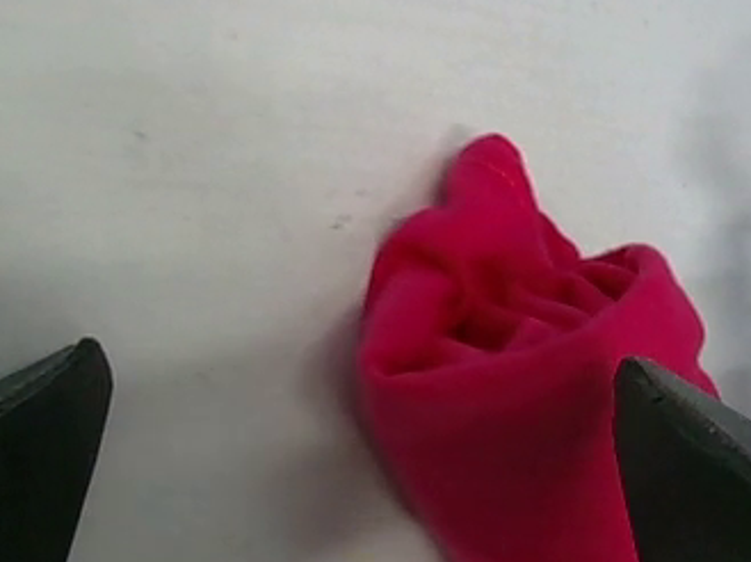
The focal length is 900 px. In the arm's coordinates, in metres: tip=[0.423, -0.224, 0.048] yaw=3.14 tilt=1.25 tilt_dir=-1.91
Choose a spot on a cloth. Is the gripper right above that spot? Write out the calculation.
Cloth: at (496, 334)
Where the gripper would land: (233, 384)
Gap right in the picture: about 0.045 m
Gap up in the picture: about 0.012 m
Picture right, in the arm's axes = (cos(yaw), sin(yaw)) = (cos(3.14), sin(3.14)) = (-1.000, 0.002)
Picture up, in the arm's axes = (-sin(yaw), cos(yaw)) = (-0.002, -1.000)
Move = gap right * picture right + gap up * picture up = 0.045 * (-1.000, 0.002) + 0.012 * (-0.002, -1.000) = (-0.045, -0.012) m
Target = tip + move = (0.423, -0.224) + (-0.045, -0.012) = (0.378, -0.236) m
Distance to move = sqrt((-0.045)^2 + (-0.012)^2) = 0.047 m
Lined up (within 0.02 m)? 0.047 >= 0.02, so no
